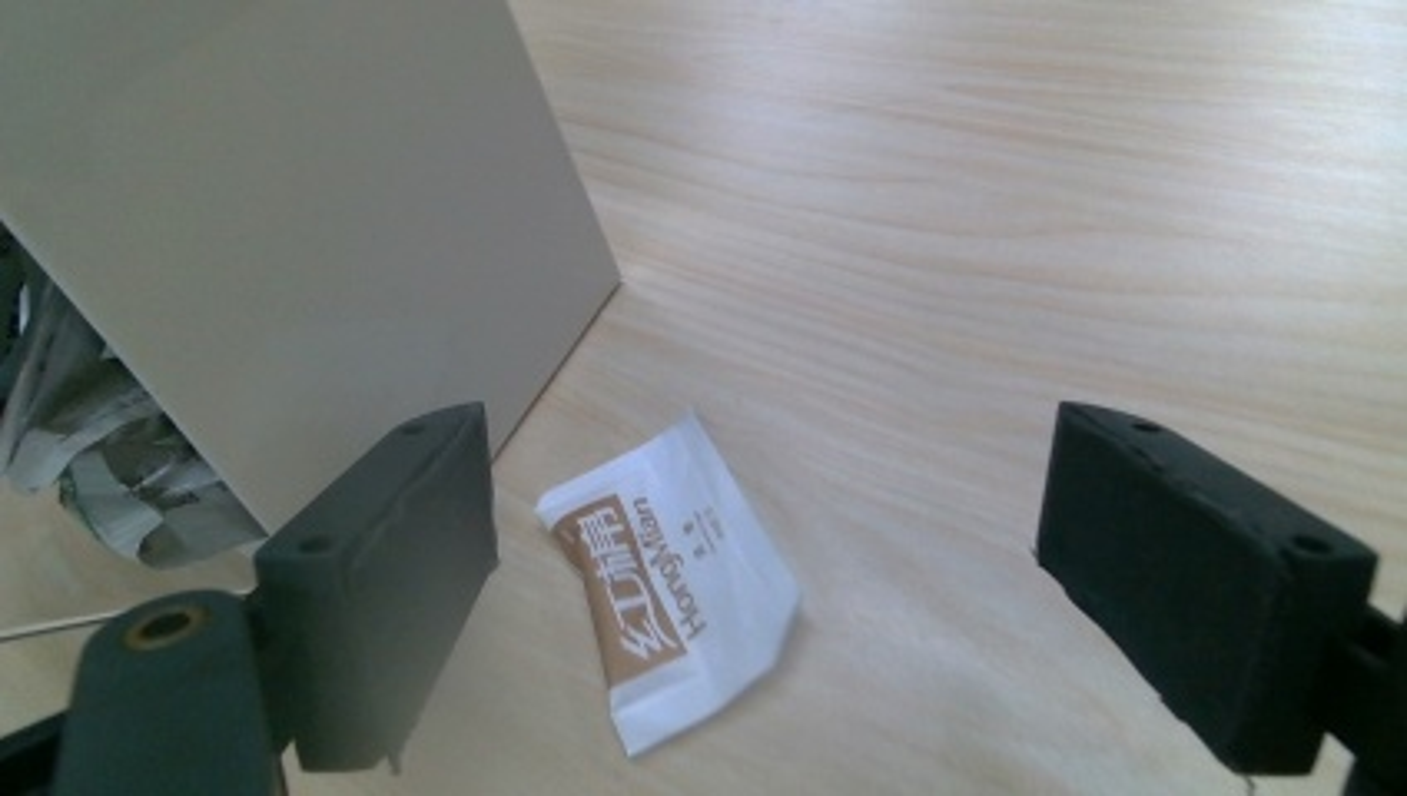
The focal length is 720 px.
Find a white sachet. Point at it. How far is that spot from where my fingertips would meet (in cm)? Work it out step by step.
Where the fingertips would meet: pixel (759, 439), depth ≈ 11.2 cm
White sachet: pixel (671, 582), depth ≈ 17.4 cm
Ahead = object depth - fingertip depth = 17.4 - 11.2 = 6.2 cm
Right of the fingertips ≈ -1.6 cm
Down from the fingertips ≈ 3.8 cm
Distance = √(ahead² + right² + down²) = √(6.2² + (-1.6)² + 3.8²) = 7.4 cm
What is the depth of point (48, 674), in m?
0.196
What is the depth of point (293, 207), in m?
0.131
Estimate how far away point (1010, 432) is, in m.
0.179
